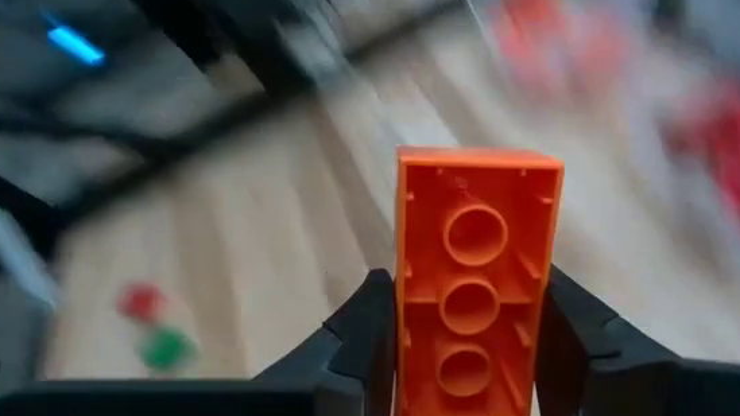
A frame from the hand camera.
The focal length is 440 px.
Order the spot at pixel column 698, row 232 and the small orange studded plastic brick at column 477, row 291 by distance to the camera: which is closest? Tell me briefly. That would be the small orange studded plastic brick at column 477, row 291.
Taking depth into account, what's the distance between the spot at pixel column 243, row 260 and the small orange studded plastic brick at column 477, row 291? (in inches) Tell me briefly. They're about 15.5 inches apart.
Give me the range from the camera to the spot at pixel column 514, row 259. (in inches) Tell me briefly. About 3.5 inches from the camera.
farther from camera: the spot at pixel column 173, row 38 or the spot at pixel column 499, row 117? Tell me briefly. That's the spot at pixel column 173, row 38.
What's the 3D distance the spot at pixel column 514, row 259 to the spot at pixel column 698, row 232? (in inches) Tell me briefly. Roughly 11.4 inches in a straight line.
How far off is the spot at pixel column 243, row 260 from whoever took this picture? (in inches) Tell me briefly. Its depth is about 17.8 inches.
How far back from the lens is the spot at pixel column 388, row 28? (in inches) Tell me briefly. Somewhere near 22.4 inches.
